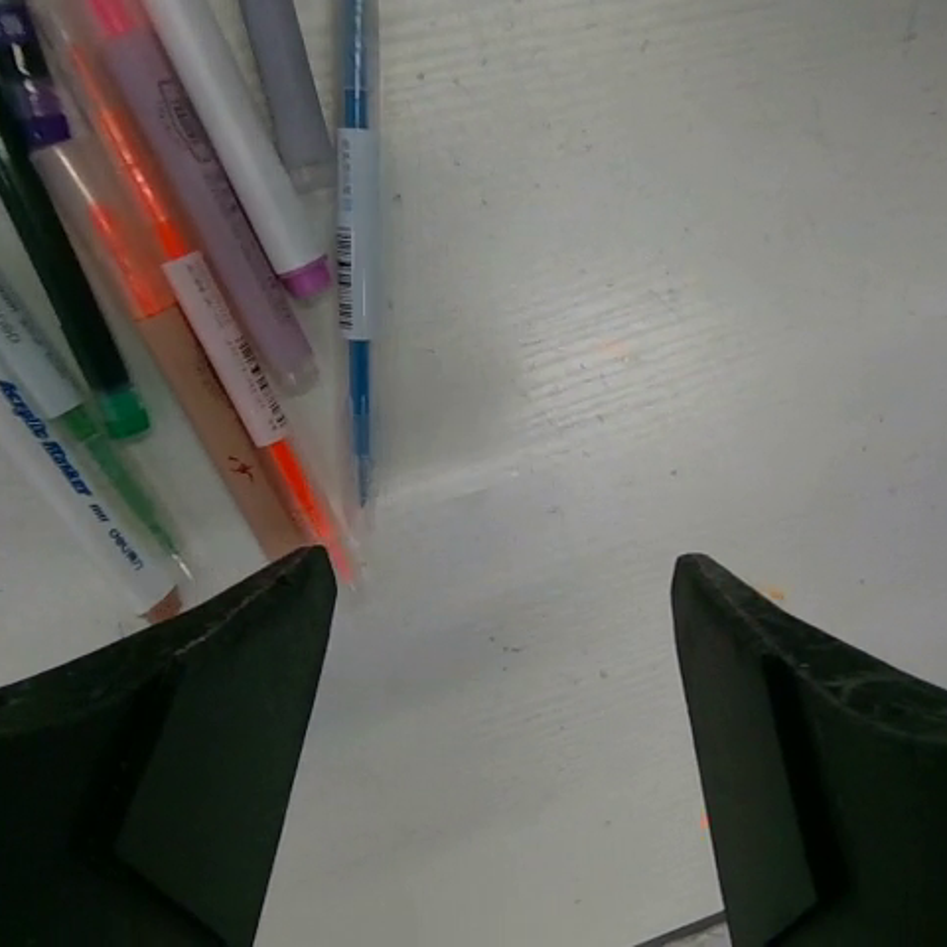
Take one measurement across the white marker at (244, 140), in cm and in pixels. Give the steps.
True size ≈ 1.1 cm
Opposite edges: (219, 153), (265, 131)
Size in the image = √((265 - 219)² + (153 - 131)²) = 51 px
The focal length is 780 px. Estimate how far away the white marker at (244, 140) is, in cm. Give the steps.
Depth = focal length · true size / size in the image = 780 · 1.1 / 51 = 16.8 cm
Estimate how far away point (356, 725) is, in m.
0.24
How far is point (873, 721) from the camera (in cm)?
6.8
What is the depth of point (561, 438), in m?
0.22
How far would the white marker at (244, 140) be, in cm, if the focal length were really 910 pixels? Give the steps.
Depth = focal length · true size / size in the image = 910 · 1.1 / 51 = 19.6 cm
